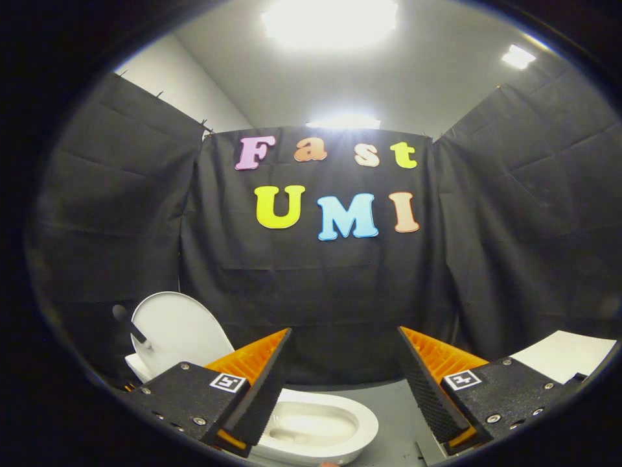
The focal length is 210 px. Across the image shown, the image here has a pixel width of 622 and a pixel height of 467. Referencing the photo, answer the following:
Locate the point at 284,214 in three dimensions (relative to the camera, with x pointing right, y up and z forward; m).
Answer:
(-0.166, 0.136, 1.320)

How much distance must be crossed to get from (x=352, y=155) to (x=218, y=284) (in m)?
1.31

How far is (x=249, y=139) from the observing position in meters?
1.50

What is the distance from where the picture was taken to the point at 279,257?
1.24m

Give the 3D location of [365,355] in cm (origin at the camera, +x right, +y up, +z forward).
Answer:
(29.0, -83.0, 103.2)

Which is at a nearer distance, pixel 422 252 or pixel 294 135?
pixel 422 252

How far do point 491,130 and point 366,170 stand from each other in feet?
2.81

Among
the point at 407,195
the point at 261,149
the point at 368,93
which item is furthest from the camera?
the point at 368,93

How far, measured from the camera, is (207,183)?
1.33m

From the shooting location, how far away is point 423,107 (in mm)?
2260

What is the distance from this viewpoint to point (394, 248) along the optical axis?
1152 mm

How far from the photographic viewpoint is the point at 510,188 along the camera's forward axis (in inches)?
23.11

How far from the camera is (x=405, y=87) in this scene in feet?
6.46

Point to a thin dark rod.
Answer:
[131, 324]

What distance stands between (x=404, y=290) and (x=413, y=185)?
0.76 m

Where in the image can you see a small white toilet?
[322,425]

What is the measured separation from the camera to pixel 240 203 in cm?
133.2

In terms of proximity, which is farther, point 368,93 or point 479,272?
point 368,93

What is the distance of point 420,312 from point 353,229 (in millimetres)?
699
